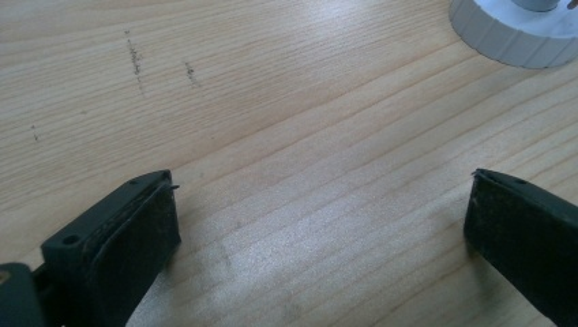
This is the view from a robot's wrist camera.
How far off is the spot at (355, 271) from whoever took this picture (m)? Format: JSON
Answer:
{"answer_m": 0.090}
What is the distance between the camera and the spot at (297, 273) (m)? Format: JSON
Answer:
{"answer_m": 0.090}
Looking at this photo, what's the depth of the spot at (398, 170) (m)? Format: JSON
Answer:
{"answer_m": 0.105}
